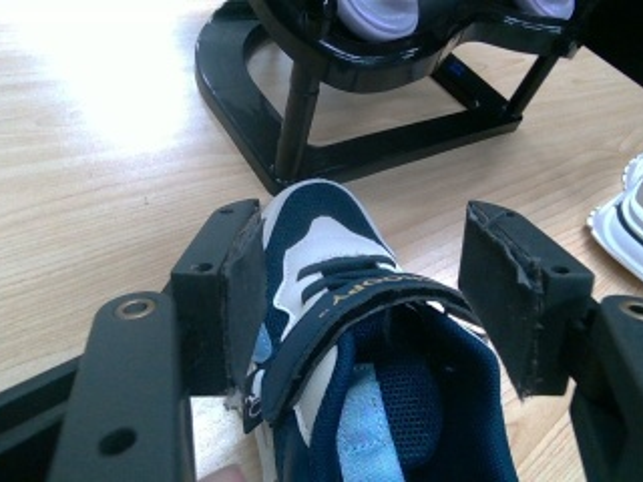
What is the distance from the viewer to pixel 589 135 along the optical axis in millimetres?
434

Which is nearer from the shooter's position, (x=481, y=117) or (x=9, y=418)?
(x=9, y=418)

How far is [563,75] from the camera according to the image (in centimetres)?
51.2

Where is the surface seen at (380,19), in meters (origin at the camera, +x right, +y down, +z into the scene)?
(0.030, -0.113, 0.219)

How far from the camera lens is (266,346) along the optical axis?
169mm

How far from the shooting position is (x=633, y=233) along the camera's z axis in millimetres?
309

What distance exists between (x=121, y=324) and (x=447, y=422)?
123mm

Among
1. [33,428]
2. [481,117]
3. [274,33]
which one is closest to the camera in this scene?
[33,428]

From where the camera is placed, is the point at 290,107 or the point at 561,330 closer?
the point at 561,330

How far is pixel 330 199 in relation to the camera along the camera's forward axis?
227 millimetres

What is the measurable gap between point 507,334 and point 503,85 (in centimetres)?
43.9

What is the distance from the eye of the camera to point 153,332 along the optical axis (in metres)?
0.07

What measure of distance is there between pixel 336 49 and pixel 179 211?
0.13m

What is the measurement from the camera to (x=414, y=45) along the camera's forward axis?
0.23 m

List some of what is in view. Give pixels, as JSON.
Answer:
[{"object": "black rack", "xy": [312, 121]}]

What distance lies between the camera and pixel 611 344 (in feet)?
0.21

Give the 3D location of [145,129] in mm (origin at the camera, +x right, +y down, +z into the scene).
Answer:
(-118, -75, 295)

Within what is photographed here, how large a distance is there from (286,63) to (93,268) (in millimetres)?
246
